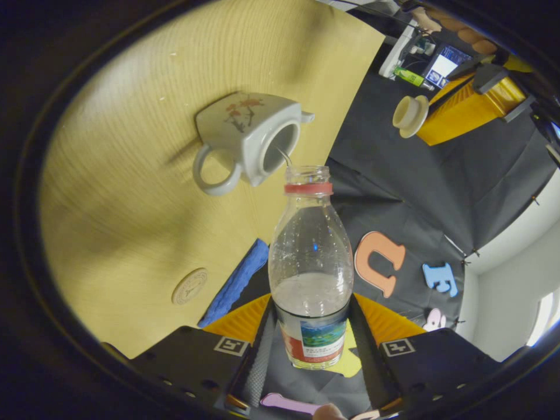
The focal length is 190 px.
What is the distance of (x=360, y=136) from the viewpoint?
0.85 metres

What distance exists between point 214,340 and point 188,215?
0.762 ft

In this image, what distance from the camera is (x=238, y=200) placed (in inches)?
15.01

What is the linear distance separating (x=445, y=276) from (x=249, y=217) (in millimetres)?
1364

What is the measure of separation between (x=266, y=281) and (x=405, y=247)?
817 millimetres

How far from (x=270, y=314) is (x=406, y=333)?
0.09m

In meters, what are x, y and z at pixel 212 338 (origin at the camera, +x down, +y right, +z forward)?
(0.072, -0.039, 0.069)

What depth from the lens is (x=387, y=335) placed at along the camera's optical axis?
0.07m

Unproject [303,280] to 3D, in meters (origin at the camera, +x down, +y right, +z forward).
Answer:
(0.048, 0.013, 0.105)

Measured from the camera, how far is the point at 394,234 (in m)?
0.91

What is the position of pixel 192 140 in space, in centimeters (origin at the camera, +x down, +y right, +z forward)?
(-9.0, -10.6, 18.7)

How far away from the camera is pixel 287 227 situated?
11.3cm

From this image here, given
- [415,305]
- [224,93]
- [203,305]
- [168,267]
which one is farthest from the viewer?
[415,305]

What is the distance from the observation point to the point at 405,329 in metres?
0.07

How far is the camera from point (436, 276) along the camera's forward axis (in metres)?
0.83

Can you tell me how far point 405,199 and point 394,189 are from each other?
12.6 centimetres

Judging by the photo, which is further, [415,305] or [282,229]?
[415,305]

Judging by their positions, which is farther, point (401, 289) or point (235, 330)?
point (401, 289)

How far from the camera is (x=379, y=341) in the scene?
62mm

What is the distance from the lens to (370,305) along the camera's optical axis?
0.10m

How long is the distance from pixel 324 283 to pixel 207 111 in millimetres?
215

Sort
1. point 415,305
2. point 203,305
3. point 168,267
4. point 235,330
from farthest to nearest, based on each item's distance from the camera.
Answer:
point 415,305 > point 203,305 > point 168,267 > point 235,330
